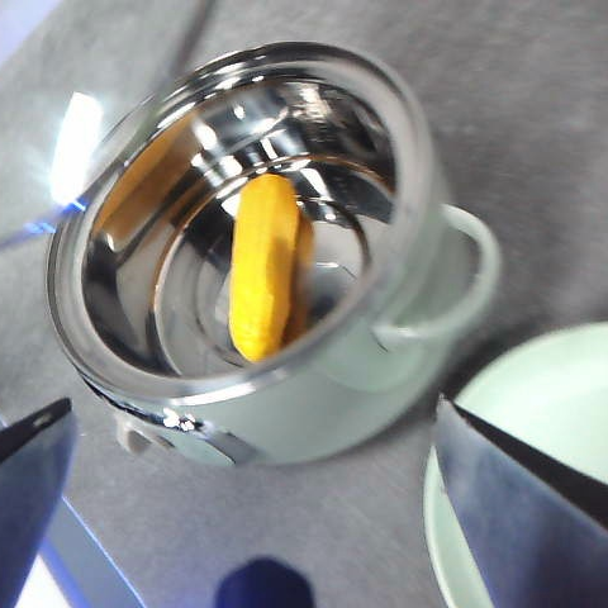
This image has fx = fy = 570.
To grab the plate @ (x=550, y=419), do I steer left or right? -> right
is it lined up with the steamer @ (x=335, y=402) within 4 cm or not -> no
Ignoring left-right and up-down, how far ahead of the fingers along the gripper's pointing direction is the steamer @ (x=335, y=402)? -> 14.0 cm
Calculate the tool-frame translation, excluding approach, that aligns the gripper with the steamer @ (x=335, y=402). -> right: 4.1 cm; down: 8.2 cm
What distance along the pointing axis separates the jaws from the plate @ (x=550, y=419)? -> 16.2 cm
